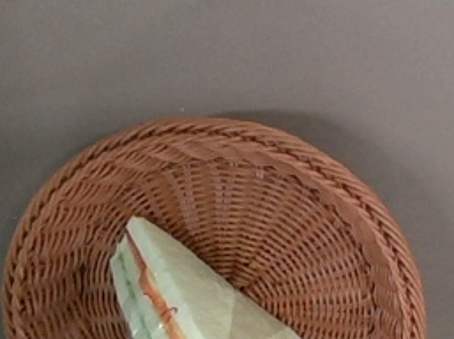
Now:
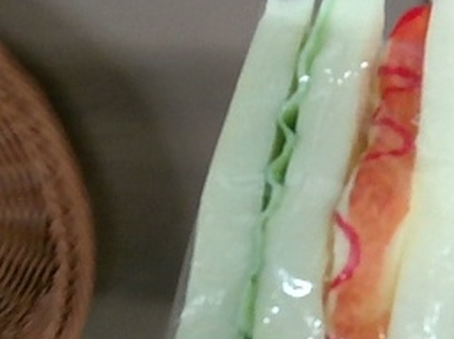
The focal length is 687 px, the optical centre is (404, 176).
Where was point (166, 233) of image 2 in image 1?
out of view
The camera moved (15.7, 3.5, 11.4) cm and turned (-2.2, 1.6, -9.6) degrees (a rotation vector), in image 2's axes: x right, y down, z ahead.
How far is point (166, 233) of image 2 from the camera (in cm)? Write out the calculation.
In image 1: out of view, so can't triangulate
Depth by eye ≈ 42.3 cm
